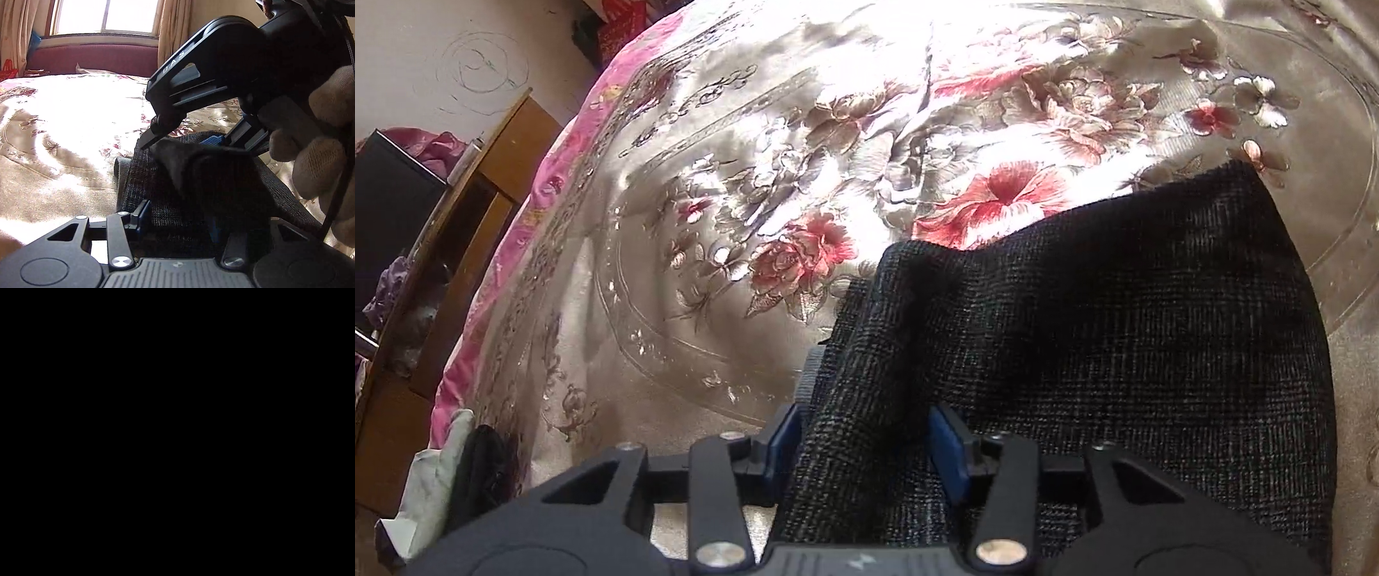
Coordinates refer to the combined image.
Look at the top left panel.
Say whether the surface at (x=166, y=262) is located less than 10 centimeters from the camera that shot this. yes
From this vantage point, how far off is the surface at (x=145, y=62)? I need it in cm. Around 208.1 centimeters.
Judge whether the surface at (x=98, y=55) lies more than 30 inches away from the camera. yes
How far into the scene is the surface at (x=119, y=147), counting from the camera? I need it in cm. Estimated at 32.8 centimeters.
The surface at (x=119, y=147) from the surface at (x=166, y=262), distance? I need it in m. Around 0.289 meters.
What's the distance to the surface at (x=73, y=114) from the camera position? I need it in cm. 44.2 centimeters.
